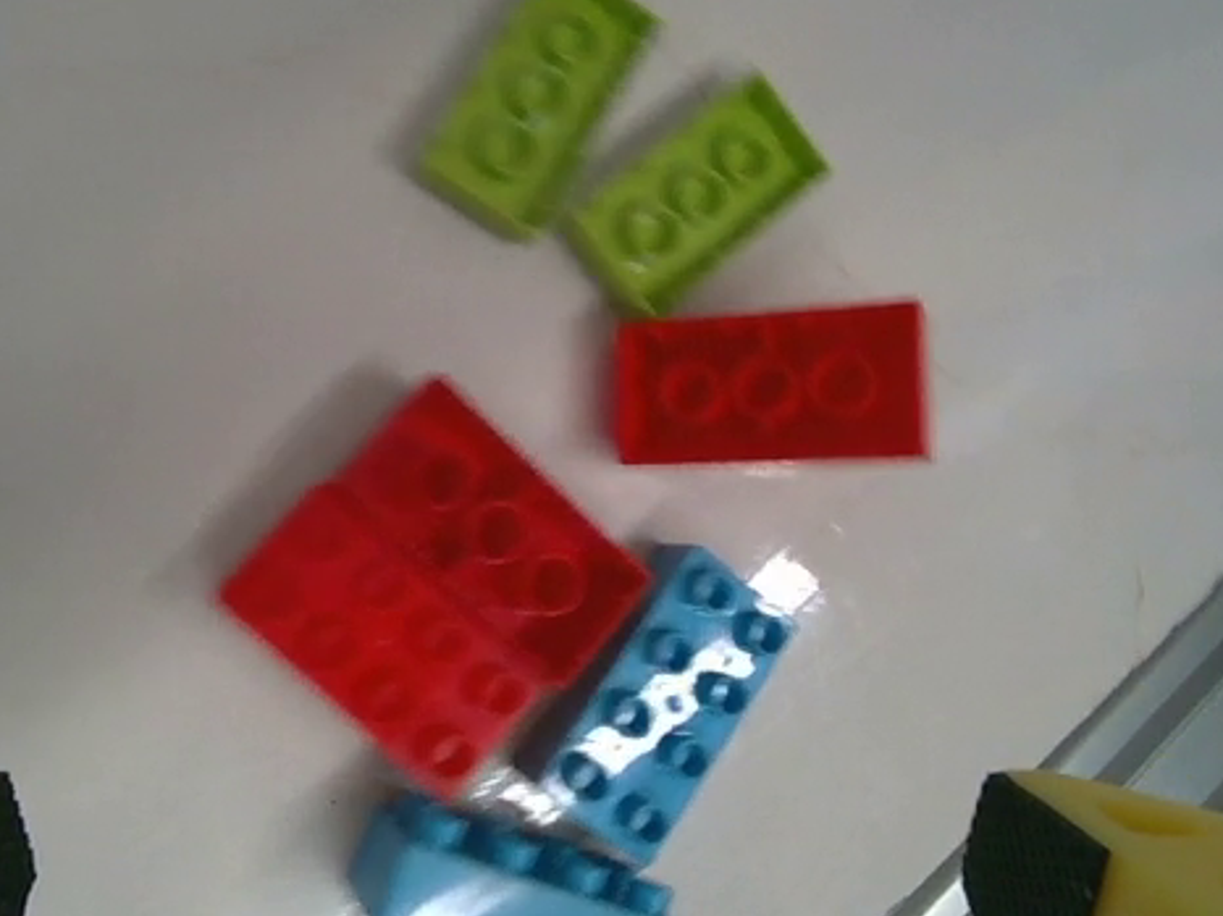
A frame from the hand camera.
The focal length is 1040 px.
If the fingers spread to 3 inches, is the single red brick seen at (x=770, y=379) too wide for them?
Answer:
No.
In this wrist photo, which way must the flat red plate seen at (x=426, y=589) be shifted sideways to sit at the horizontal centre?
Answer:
Right.
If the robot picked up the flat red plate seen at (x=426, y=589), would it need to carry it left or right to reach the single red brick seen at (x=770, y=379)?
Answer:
Right.
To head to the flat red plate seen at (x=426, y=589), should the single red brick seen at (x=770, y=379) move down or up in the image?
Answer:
Down.
